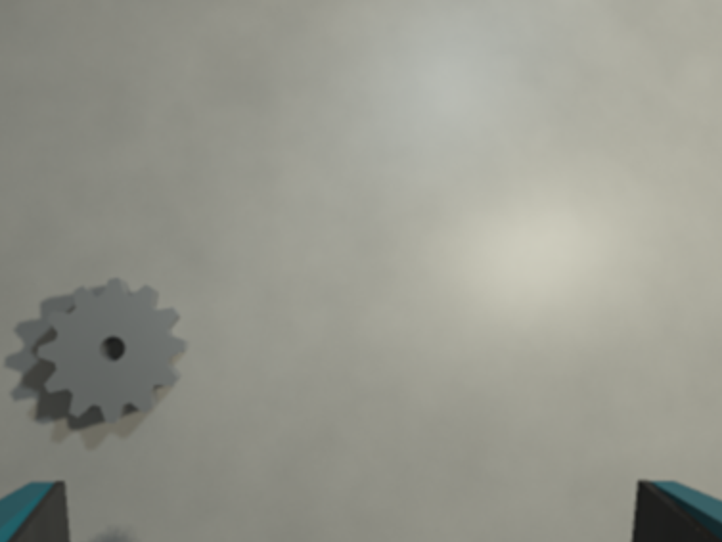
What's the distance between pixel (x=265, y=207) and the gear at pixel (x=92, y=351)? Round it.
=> 3 inches
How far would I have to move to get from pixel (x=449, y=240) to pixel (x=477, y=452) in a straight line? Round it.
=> 4 inches
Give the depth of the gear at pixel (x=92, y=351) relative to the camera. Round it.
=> 6 inches
